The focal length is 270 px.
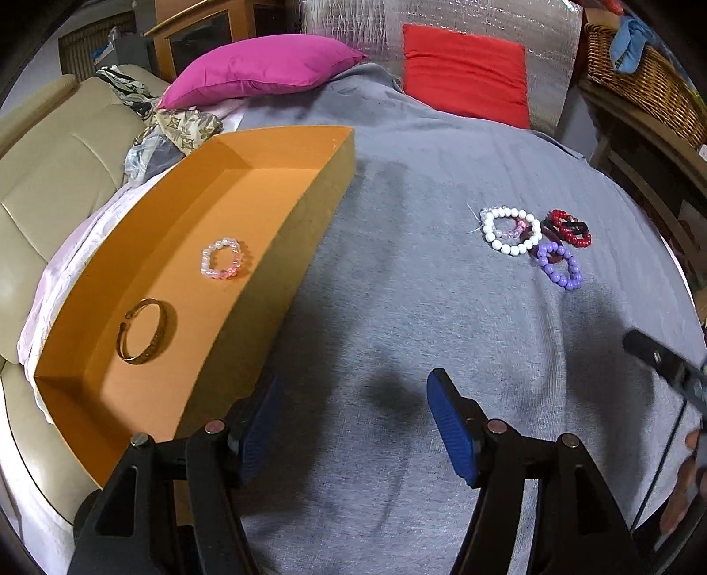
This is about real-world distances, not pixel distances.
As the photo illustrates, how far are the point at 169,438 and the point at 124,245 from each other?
0.201 meters

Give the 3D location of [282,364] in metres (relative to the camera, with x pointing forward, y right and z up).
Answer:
(0.174, -0.047, -0.041)

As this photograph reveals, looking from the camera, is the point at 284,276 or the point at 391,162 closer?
the point at 284,276

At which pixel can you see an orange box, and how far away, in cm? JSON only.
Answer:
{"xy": [308, 208], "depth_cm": 19.2}

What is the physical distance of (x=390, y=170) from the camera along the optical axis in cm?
30.2

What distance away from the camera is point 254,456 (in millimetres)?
71

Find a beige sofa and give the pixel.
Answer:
(47,163)

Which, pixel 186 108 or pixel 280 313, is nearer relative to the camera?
pixel 280 313

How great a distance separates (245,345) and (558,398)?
213 mm

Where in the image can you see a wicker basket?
(644,67)

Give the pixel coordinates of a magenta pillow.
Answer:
[261, 71]

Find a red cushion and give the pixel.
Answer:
(465,65)

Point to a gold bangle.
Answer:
[143, 331]

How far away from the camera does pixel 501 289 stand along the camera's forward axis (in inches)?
7.86

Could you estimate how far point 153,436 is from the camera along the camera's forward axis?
0.455 ft

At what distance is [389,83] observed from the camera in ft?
1.672

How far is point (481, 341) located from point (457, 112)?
0.704 m

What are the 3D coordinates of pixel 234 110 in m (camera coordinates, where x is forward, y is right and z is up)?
(0.457, -0.270, 0.439)

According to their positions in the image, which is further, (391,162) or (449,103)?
(449,103)

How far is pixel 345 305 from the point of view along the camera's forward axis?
0.198 m

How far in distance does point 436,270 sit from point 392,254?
0.130 feet

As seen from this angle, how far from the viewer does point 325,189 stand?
0.707 feet

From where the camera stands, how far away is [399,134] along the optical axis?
389mm
